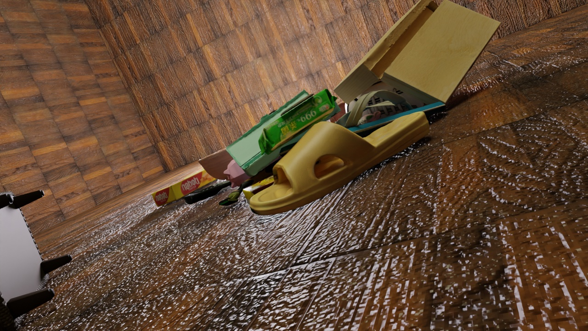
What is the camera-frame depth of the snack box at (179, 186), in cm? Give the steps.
Opposite edges: (154, 201), (210, 175)
Actual size across the view ≈ 16.9 cm
Size in the image = √((210 - 154)² + (201 - 175)²) = 62 px
Focal length ≈ 420 px
Distance from the camera = focal length × actual size / size in the image = 420 × 16.9 / 62 = 114.5 cm
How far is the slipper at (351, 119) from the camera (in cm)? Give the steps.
Opposite edges: (281, 156), (443, 104)
Actual size across the view ≈ 26.9 cm
Size in the image = √((443 - 281)² + (156 - 104)²) = 170 px
Distance from the camera = focal length × actual size / size in the image = 420 × 26.9 / 170 = 66.5 cm
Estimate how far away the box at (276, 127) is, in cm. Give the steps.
Opposite edges: (237, 164), (329, 91)
Actual size across the view ≈ 20.3 cm
Size in the image = √((329 - 237)² + (164 - 91)²) = 117 px
Distance from the camera = focal length × actual size / size in the image = 420 × 20.3 / 117 = 72.9 cm
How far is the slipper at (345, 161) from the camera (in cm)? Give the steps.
Opposite edges: (254, 213), (423, 112)
Actual size across the view ≈ 24.9 cm
Size in the image = √((423 - 254)² + (213 - 112)²) = 197 px
Distance from the camera = focal length × actual size / size in the image = 420 × 24.9 / 197 = 53.1 cm
